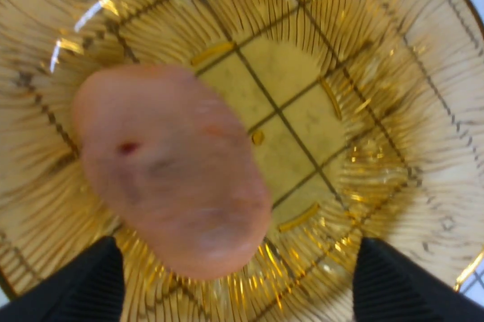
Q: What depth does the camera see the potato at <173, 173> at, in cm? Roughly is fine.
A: 14 cm
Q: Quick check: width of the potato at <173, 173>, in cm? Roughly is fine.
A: 6 cm
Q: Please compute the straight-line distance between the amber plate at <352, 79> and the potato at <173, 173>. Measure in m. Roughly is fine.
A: 0.14 m
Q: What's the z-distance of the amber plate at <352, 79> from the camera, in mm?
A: 235 mm
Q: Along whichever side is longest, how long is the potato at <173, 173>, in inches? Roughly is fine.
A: 4 in
